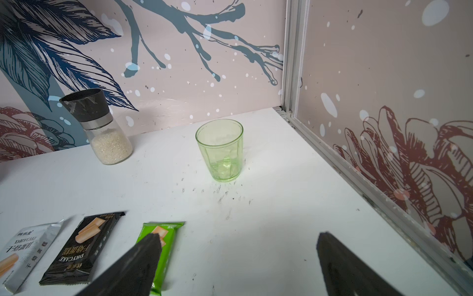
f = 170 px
Euclidean distance to the black packet at <71, 266> from fingertips (cm) = 21.8
the green packet at <163, 228> L/R of the gripper = left
forward end effector travel left to the green packet at <163, 228> (cm) = 7.9
